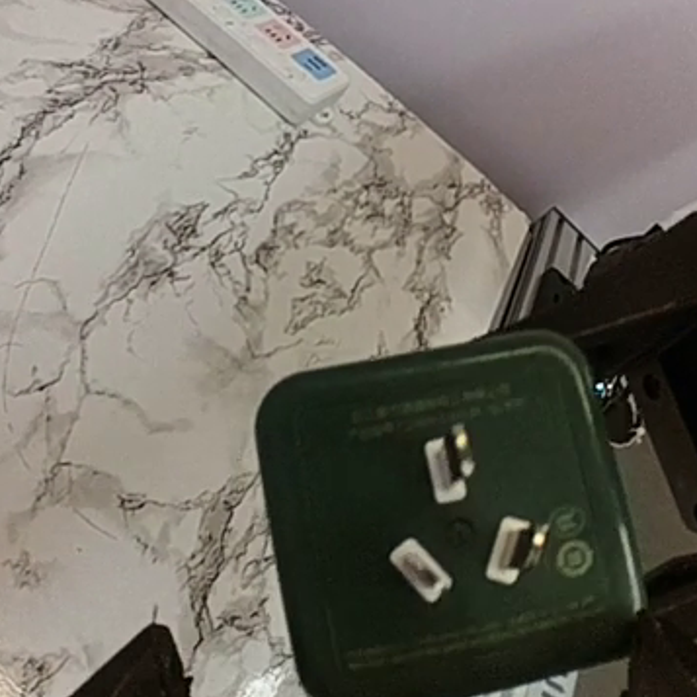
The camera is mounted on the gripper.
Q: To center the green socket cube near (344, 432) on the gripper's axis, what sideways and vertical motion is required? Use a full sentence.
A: The in-plane displacement from the gripper axis to the green socket cube near (344, 432) amounts to 0.9cm left and 3.0cm up.
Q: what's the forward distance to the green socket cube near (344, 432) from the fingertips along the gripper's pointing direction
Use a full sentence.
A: The forward distance from the fingertips along the tool axis to the green socket cube near (344, 432) is 2.1cm.
